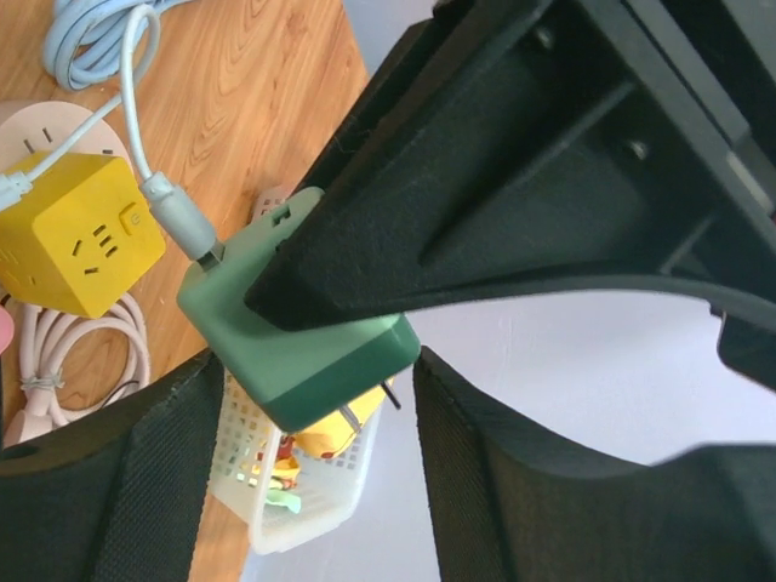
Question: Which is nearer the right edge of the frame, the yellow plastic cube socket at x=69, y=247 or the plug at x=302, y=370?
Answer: the plug

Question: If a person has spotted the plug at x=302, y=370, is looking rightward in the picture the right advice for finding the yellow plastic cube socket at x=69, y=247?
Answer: no

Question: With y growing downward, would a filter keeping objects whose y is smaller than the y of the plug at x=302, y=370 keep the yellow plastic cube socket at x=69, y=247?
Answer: yes

